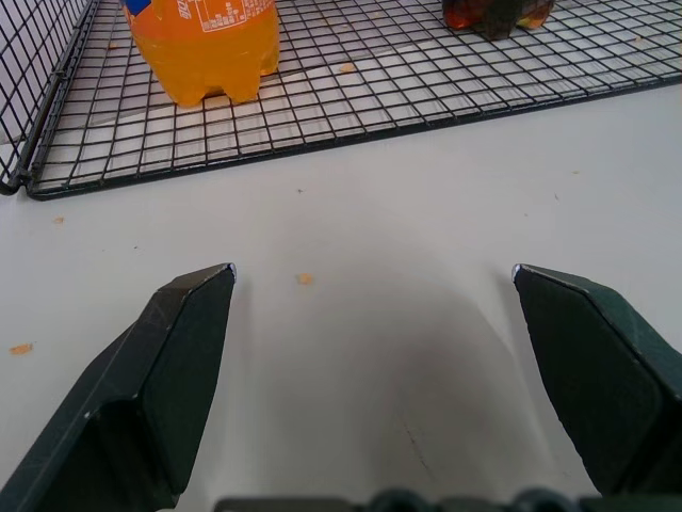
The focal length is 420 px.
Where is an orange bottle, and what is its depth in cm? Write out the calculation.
Position in the image: (208, 47)
Edges: (142, 53), (278, 53)
Size in the image = 278 - 142 = 136 px
Actual size: about 5.8 cm
Distance = focal length * actual size / size in the image = 420 * 5.8 / 136 = 17.9 cm
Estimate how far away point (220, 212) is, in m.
0.146
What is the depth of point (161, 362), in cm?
6.5
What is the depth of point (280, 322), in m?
0.114
